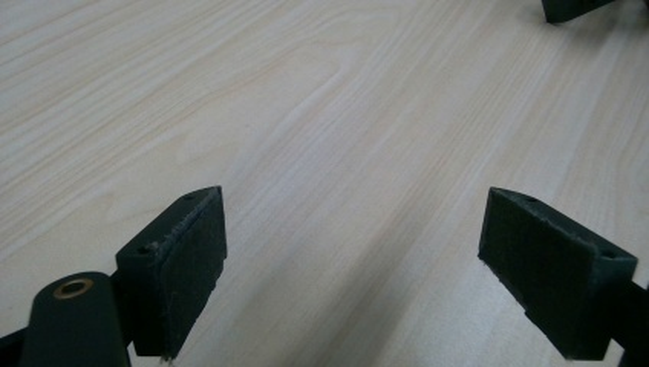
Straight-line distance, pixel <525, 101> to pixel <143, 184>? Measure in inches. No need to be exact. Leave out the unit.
8
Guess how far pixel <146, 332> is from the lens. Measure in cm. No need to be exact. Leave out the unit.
6
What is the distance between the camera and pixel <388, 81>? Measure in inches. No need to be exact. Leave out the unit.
7
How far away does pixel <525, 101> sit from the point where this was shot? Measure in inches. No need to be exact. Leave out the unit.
7
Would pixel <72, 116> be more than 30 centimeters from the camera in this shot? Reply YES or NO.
NO
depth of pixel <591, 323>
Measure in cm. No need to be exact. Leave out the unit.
6
